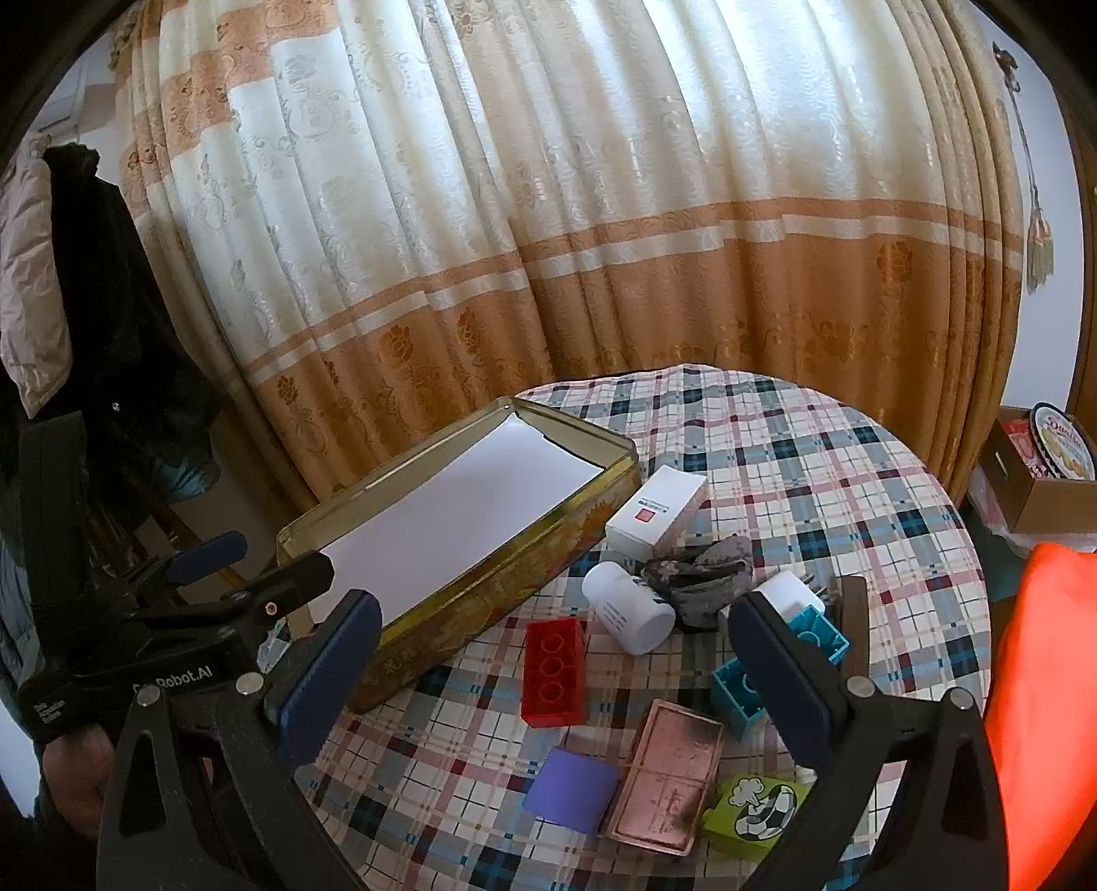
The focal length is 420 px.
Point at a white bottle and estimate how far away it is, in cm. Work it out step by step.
Position in the image: (628, 607)
Edges: (606, 630), (645, 585)
Size in the image = sqrt((645 - 606)^2 + (630 - 585)^2) = 60 px
Actual size: about 3.4 cm
Depth = focal length * actual size / size in the image = 420 * 3.4 / 60 = 23.8 cm
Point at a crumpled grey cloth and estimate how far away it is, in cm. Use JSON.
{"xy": [700, 573], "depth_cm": 22.4}
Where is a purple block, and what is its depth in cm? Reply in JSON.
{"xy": [573, 789], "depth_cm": 15.0}
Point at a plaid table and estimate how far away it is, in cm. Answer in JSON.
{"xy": [858, 480], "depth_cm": 26.8}
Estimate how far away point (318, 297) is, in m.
0.75
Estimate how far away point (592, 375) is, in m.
0.72
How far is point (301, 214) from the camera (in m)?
0.63
